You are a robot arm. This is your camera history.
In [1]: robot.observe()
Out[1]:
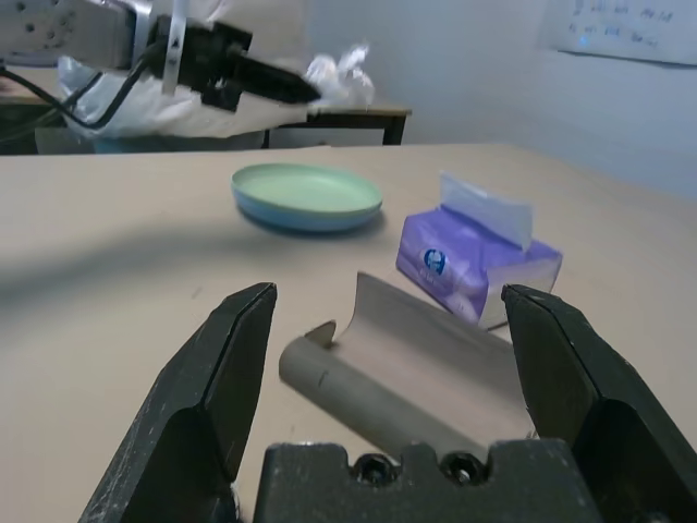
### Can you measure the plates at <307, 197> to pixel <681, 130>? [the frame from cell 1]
approx. 1326 mm

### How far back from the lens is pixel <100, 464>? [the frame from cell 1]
approx. 208 mm

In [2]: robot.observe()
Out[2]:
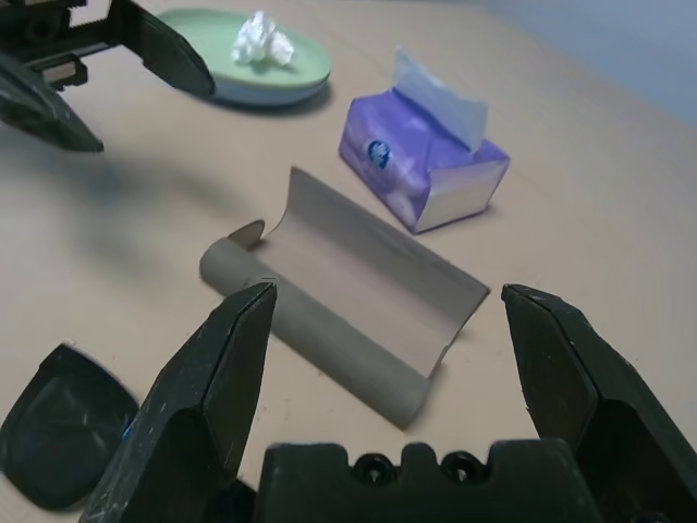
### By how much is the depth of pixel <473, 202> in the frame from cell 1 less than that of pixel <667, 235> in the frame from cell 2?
99 mm

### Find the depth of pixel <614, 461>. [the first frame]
approx. 76 mm

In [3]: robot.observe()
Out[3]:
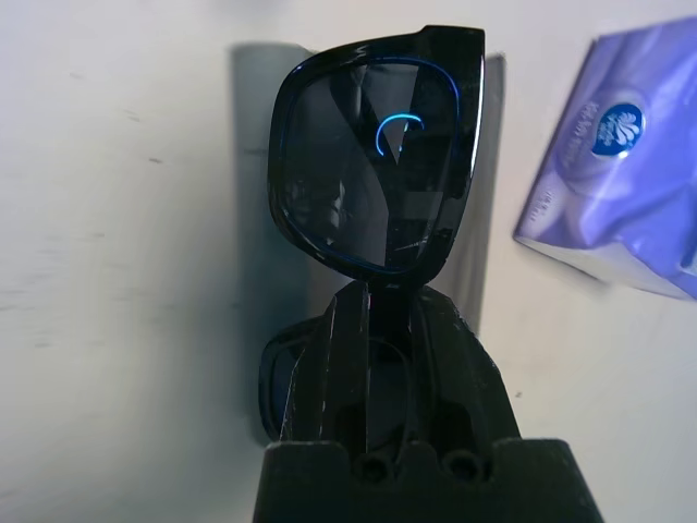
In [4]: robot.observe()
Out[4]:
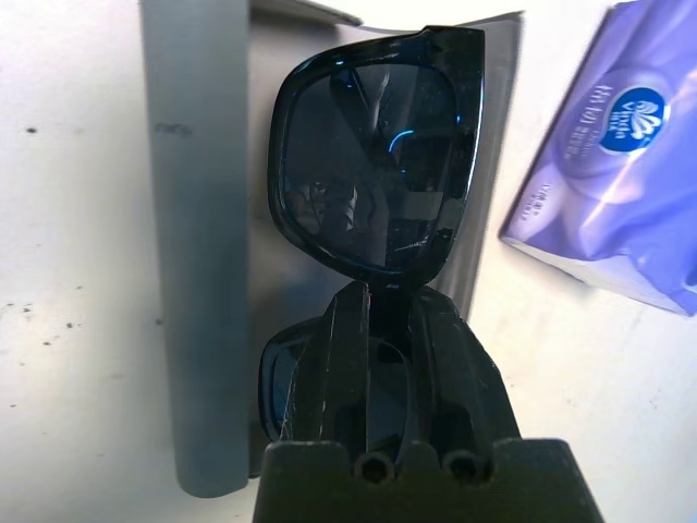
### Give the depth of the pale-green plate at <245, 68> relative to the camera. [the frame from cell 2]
approx. 456 mm

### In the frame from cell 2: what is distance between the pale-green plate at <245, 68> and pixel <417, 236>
approx. 270 mm

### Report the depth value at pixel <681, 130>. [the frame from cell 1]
approx. 1279 mm

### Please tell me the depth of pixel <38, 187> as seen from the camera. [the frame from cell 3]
approx. 131 mm

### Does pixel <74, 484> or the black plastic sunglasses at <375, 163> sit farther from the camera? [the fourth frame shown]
pixel <74, 484>

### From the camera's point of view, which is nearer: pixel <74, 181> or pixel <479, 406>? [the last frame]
pixel <479, 406>

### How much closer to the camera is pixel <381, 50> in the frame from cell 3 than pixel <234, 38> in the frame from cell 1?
236 mm

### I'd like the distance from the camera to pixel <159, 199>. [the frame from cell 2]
approx. 303 mm

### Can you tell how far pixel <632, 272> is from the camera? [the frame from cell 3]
approx. 225 mm

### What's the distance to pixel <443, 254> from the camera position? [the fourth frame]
approx. 112 mm

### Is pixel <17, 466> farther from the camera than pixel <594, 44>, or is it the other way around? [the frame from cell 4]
pixel <594, 44>

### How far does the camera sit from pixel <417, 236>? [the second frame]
approx. 356 mm

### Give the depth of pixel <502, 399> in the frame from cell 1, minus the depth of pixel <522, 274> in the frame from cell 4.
46 mm

